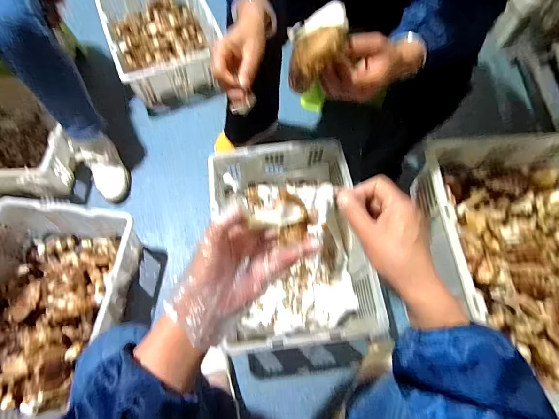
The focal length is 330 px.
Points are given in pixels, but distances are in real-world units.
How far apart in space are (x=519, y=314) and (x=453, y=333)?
0.439 meters

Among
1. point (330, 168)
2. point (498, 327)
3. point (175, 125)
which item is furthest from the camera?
point (175, 125)

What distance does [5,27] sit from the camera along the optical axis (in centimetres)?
64.4

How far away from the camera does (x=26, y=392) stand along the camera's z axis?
704 millimetres

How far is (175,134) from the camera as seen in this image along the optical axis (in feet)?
3.555

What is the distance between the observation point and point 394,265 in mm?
336

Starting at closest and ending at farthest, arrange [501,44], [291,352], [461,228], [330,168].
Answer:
[461,228]
[291,352]
[330,168]
[501,44]

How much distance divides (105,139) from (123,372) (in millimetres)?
814

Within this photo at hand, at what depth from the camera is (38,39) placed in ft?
2.265

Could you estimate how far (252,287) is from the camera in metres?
0.373

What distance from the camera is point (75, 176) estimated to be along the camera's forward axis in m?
1.056

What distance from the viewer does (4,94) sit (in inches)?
39.86

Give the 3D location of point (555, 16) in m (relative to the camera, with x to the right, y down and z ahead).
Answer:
(0.910, -0.645, 1.130)

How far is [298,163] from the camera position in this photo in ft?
3.084

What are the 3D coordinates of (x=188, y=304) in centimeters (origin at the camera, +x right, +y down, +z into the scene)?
(-9.6, 9.8, 33.6)

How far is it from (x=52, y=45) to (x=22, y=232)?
19.96 inches

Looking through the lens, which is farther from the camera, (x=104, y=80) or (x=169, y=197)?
(x=104, y=80)

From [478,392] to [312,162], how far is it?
0.719 meters

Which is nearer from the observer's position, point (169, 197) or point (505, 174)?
point (505, 174)

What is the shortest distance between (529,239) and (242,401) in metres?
0.708

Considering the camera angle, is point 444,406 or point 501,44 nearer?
point 444,406

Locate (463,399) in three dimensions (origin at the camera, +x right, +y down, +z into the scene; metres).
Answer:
(0.161, 0.167, 0.306)

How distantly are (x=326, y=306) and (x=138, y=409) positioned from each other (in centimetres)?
60.0
